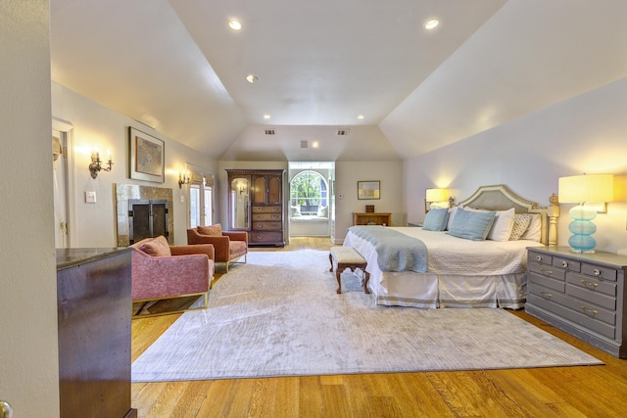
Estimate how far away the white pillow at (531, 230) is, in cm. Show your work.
Opposite edges: (530, 214), (530, 240)
True size: about 33.8 cm
Apparent size = 240 - 214 = 26 px
Focal length: about 260 px
Depth = focal length * true size / apparent size = 260 * 33.8 / 26 = 338.0 cm
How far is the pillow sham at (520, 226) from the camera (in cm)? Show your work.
Opposite edges: (524, 213), (517, 240)
True size: about 35.5 cm
Apparent size = sqrt((524 - 517)^2 + (240 - 213)^2) = 28 px
Depth = focal length * true size / apparent size = 260 * 35.5 / 28 = 329.6 cm
